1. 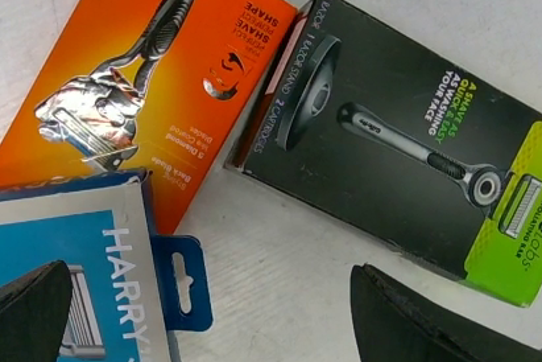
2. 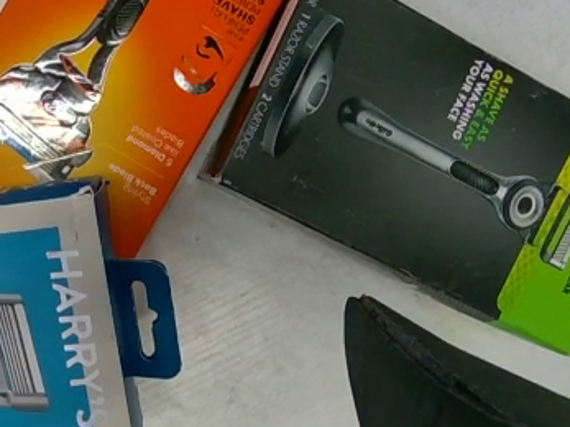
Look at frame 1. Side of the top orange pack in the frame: left.
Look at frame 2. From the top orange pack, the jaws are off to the right as seen in the photo.
